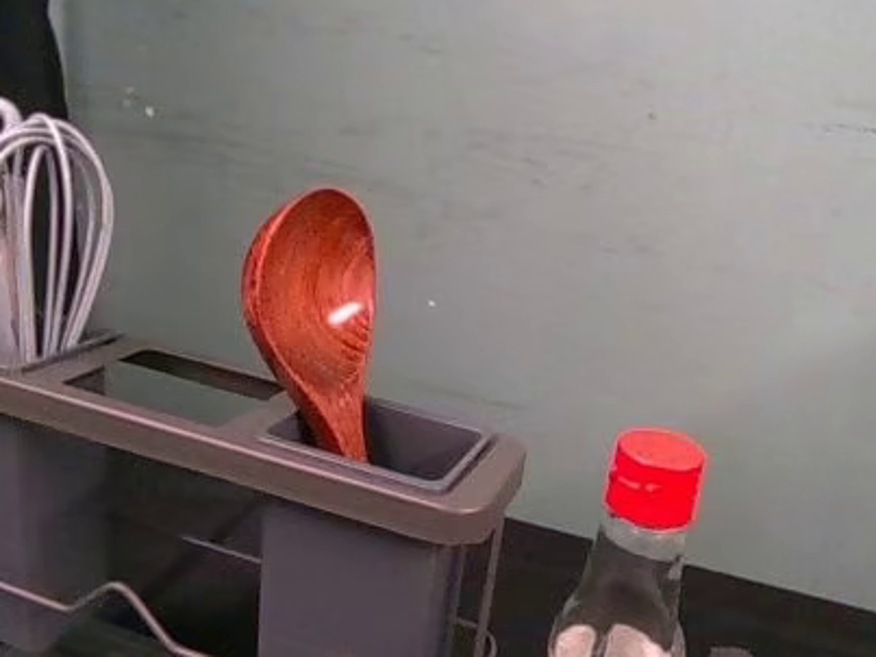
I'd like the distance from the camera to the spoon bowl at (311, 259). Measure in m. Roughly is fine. roughly 0.28 m
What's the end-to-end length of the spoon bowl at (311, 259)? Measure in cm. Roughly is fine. roughly 7 cm
